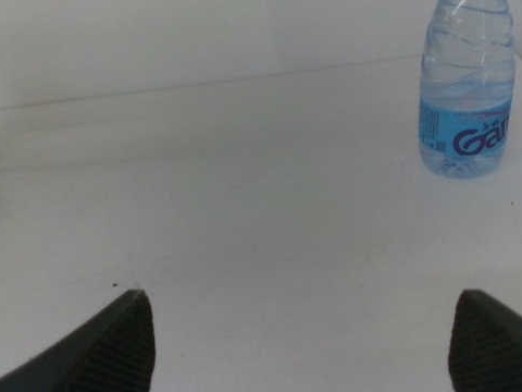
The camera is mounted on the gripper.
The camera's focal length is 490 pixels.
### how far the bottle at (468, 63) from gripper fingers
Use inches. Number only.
10.9

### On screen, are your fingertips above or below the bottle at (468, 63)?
below

